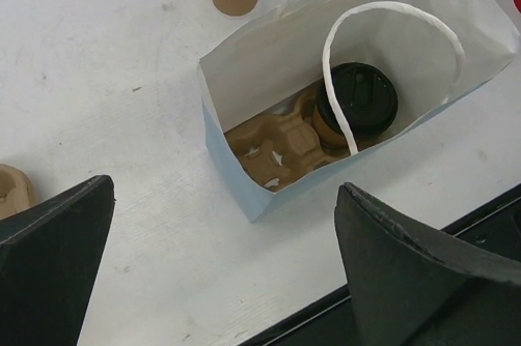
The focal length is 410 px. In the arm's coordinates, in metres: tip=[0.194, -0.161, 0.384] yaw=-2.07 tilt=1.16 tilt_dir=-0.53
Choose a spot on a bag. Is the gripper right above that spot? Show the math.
Bag: pixel (408, 32)
Spot straight below the gripper: (214, 235)
Error right in the picture ≈ 0.178 m
Error up in the picture ≈ 0.184 m
Picture right, in the arm's axes = (cos(yaw), sin(yaw)) = (cos(-2.07), sin(-2.07)) = (-0.479, -0.878)
Picture up, in the arm's axes = (-sin(yaw), cos(yaw)) = (0.878, -0.479)
Move = error right × picture right + error up × picture up = 0.178 × (-0.479, -0.878) + 0.184 × (0.878, -0.479) = (0.076, -0.244) m
Target = tip + move = (0.194, -0.161) + (0.076, -0.244) = (0.270, -0.405) m
Length of the move = √(0.076² + (-0.244)²) = 0.256 m
Lined up (within 0.02 m)? 0.256 ≥ 0.02, so no
